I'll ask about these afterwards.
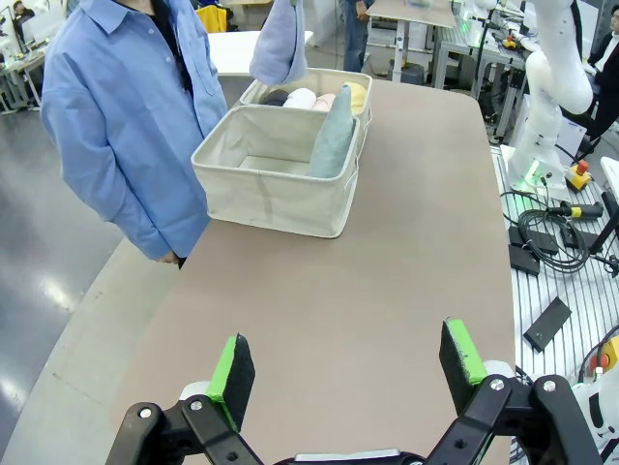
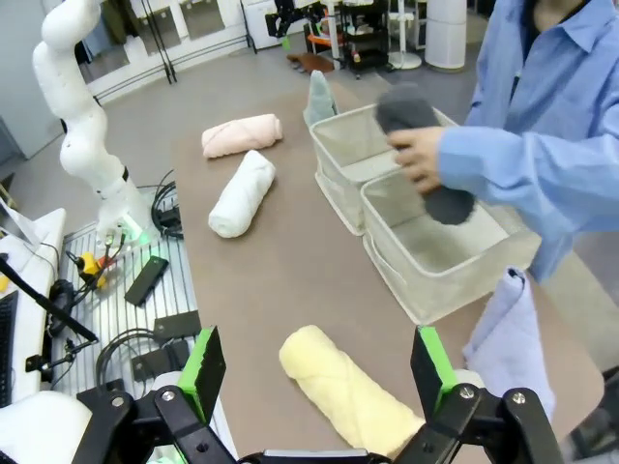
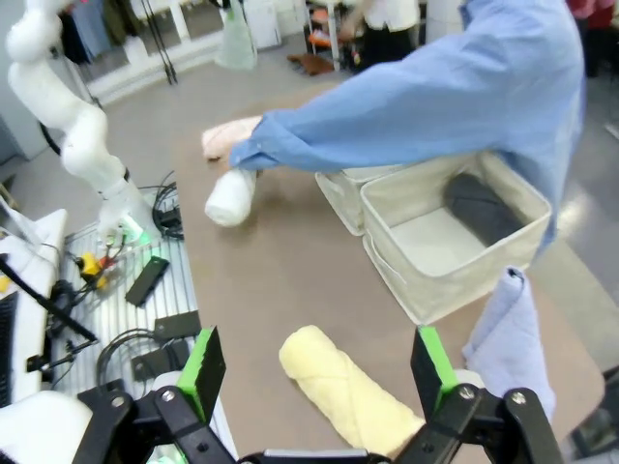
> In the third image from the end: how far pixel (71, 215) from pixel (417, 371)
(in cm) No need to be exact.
237
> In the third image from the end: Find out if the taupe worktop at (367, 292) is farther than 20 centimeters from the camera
yep
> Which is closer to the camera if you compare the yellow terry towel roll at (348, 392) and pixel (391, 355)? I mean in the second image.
yellow terry towel roll at (348, 392)
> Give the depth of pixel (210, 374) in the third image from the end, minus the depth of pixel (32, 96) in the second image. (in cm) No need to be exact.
-232
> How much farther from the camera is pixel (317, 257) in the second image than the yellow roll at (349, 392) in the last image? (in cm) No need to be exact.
24
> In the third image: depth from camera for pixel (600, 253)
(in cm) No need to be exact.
150
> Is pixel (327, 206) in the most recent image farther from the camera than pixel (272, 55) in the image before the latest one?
nope
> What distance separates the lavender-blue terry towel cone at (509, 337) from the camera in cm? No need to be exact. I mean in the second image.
39
